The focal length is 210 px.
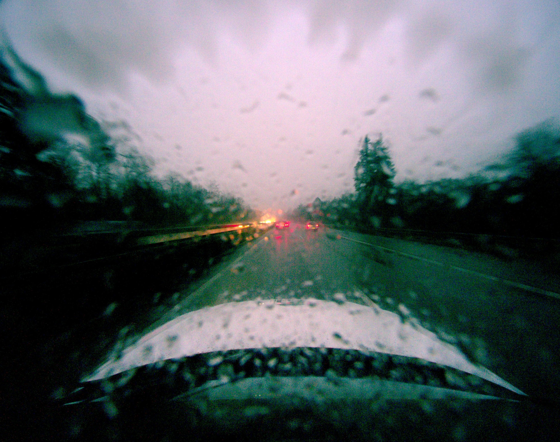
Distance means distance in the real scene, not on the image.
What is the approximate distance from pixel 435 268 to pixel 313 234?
911 inches

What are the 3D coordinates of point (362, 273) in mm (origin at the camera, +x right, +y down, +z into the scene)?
(2217, 1510, 5910)

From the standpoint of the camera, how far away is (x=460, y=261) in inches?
290

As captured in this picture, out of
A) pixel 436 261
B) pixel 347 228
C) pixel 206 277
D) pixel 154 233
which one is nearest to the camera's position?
pixel 206 277

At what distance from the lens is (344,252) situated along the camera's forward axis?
9.72 meters

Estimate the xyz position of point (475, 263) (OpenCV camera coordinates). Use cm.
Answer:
(636, 143, 696)

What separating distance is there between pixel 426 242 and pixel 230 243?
1250 cm

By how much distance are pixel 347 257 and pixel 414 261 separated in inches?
92.2

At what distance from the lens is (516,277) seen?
5434 mm

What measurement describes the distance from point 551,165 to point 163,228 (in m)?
29.5

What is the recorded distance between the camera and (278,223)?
27566 mm

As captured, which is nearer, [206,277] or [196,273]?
[206,277]

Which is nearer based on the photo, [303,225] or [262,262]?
[262,262]

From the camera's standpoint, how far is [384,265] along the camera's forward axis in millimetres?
6970

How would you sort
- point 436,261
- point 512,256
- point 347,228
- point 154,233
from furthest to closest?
point 347,228 > point 512,256 > point 436,261 > point 154,233

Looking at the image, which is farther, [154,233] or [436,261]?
[436,261]

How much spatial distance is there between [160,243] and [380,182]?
66935mm

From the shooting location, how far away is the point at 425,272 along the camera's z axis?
6.04 meters

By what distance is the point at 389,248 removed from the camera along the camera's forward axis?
36.2ft

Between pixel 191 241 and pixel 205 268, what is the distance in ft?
7.32

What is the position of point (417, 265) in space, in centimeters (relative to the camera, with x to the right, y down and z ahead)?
(441, 148, 693)

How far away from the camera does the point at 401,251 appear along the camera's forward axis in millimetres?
9850

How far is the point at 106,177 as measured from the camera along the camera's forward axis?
37.9 meters
